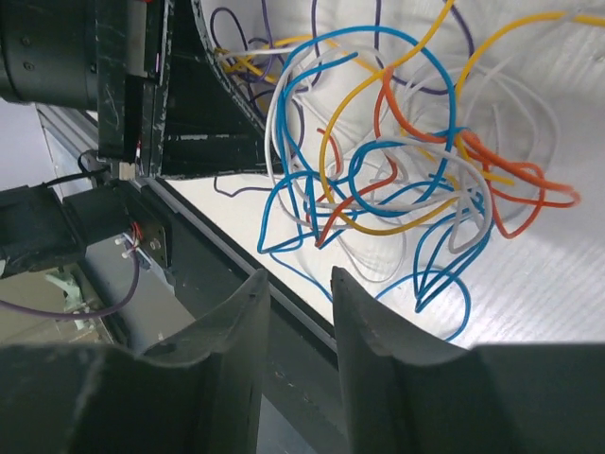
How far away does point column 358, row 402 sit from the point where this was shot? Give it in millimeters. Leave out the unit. 71
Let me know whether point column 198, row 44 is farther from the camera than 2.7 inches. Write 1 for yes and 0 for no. 1
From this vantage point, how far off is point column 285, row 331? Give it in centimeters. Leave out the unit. 31.9
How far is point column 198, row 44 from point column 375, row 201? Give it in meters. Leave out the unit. 0.119
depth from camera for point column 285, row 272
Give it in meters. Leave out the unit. 0.293
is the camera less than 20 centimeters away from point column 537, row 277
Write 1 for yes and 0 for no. 1
